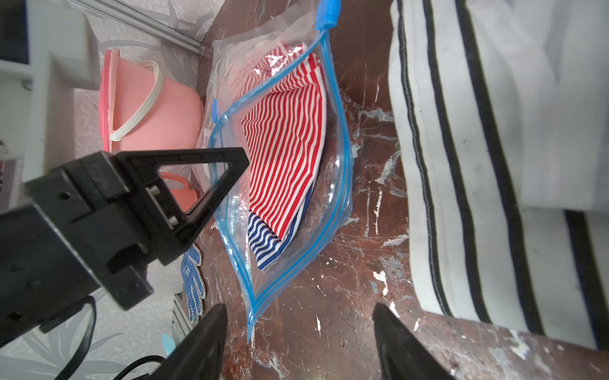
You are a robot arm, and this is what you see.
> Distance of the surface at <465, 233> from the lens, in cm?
12cm
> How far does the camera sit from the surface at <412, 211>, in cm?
14cm
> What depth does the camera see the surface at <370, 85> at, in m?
0.19m
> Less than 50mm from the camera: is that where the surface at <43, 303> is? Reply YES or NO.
NO
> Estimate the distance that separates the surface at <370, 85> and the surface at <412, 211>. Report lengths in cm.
11cm
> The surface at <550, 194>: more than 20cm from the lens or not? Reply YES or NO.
NO
